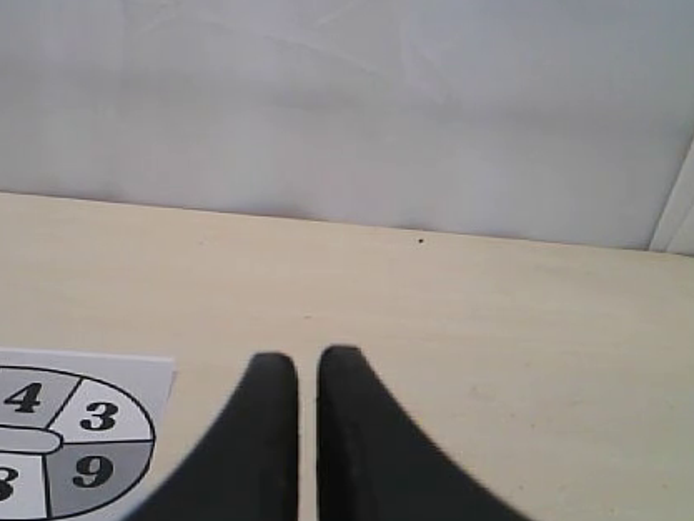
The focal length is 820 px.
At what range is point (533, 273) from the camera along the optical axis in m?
0.681

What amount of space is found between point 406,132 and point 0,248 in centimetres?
34.1

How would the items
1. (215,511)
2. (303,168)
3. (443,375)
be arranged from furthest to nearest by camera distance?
(303,168) → (443,375) → (215,511)

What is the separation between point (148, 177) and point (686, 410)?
450mm

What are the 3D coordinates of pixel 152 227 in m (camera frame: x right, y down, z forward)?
(-0.163, -0.028, 0.674)

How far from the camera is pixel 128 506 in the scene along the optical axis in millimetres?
402

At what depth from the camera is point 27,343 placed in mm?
508

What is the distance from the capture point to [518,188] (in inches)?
28.41

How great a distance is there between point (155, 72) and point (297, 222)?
176 millimetres

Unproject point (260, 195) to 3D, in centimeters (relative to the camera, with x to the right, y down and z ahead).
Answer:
(-7.6, -5.7, 71.9)

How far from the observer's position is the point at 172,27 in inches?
25.45

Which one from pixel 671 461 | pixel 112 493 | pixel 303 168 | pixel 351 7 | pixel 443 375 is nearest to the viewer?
pixel 112 493

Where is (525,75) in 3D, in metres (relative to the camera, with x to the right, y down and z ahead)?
(0.143, -0.150, 0.674)

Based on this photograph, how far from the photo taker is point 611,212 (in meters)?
0.734

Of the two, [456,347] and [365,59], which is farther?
[365,59]

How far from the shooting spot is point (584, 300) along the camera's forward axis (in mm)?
651

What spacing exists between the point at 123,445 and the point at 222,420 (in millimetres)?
371

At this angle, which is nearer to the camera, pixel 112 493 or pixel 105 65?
pixel 112 493

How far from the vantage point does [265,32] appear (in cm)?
65.1

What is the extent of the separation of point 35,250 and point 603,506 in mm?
428

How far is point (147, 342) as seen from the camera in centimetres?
52.5

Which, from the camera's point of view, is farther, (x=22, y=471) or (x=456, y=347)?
(x=456, y=347)

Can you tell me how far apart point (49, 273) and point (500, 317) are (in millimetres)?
331
